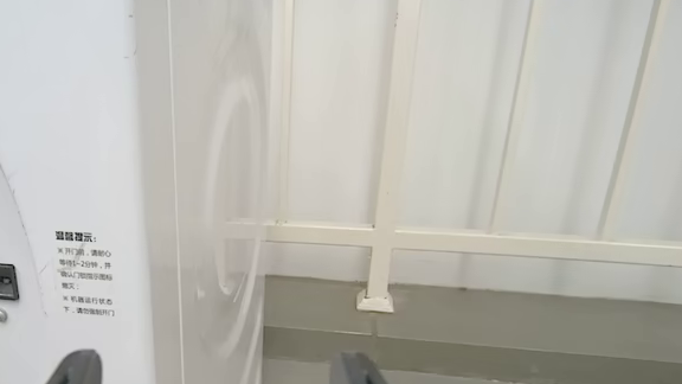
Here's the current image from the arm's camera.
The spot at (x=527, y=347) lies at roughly 1.2 m from the camera.
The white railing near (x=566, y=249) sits 1.3 m from the camera.
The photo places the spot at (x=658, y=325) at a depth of 1.4 m.
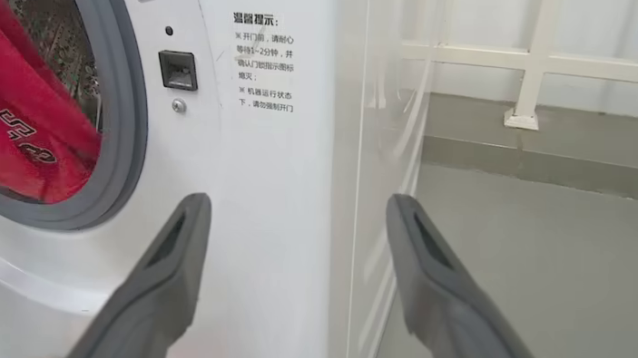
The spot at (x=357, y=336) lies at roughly 0.4 m from the camera.
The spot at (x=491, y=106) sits 1.3 m from the camera.
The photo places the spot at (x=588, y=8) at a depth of 1.1 m.
